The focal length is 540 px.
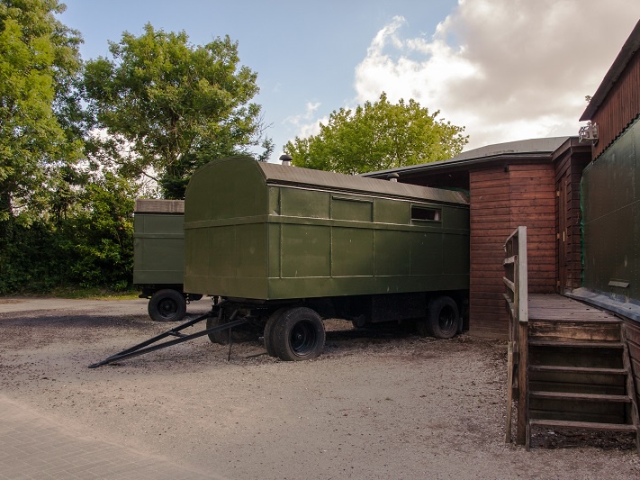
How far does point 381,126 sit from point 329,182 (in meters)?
30.7

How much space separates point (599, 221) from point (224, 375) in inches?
219

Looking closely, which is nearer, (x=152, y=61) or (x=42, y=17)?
(x=42, y=17)

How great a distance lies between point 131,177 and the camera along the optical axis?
31.1 metres

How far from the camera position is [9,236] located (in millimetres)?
23413

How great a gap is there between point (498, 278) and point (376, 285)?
9.79 ft

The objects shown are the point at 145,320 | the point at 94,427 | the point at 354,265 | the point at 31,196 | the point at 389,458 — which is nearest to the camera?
the point at 389,458

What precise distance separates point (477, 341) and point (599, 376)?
608 cm

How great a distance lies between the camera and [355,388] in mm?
6945

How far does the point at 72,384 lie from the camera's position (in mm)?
7059

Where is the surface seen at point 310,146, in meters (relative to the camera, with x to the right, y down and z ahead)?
(-0.68, -7.16, 41.35)

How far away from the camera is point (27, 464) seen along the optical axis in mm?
4228

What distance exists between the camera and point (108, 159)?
102 ft

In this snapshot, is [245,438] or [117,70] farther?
[117,70]

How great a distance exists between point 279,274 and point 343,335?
3.99 m

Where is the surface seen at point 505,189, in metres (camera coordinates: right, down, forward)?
(3.81, -1.04, 11.07)

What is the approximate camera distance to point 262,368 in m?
8.11

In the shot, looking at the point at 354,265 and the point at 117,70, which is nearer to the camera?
the point at 354,265

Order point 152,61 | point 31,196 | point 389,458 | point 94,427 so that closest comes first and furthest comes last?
point 389,458 < point 94,427 < point 31,196 < point 152,61

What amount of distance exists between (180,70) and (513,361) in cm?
2911

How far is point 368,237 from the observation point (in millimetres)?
9874

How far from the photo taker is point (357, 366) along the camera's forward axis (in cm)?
837

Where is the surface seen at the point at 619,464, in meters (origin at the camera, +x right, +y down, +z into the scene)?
(2.36, 1.77, 4.23)
